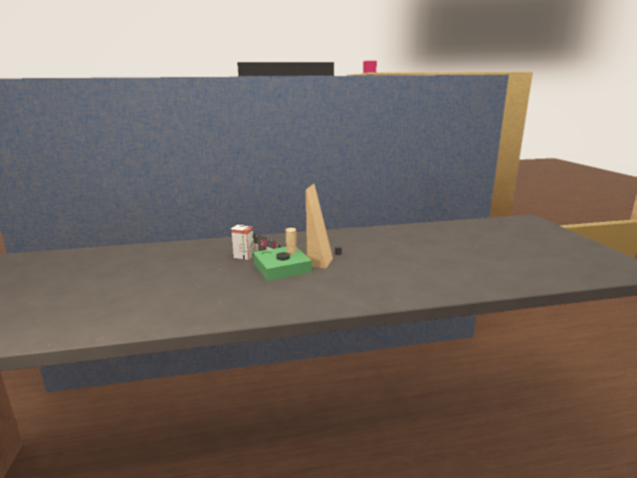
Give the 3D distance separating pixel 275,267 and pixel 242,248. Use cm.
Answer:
15.3cm
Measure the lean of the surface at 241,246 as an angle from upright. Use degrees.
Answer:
0 deg
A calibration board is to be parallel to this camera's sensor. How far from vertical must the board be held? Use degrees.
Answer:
20 deg
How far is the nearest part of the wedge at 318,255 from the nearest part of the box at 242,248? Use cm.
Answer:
15.5cm
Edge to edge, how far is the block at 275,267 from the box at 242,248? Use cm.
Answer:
2.9cm
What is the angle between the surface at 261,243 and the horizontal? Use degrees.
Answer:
90 deg
